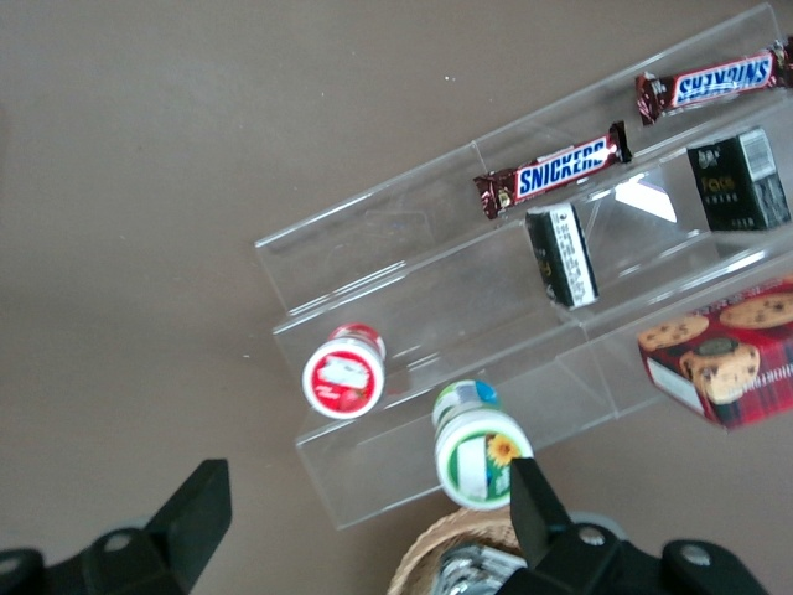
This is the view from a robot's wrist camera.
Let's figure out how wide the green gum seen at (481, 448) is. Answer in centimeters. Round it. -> around 5 centimeters
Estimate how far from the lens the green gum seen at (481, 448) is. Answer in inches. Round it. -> around 11 inches
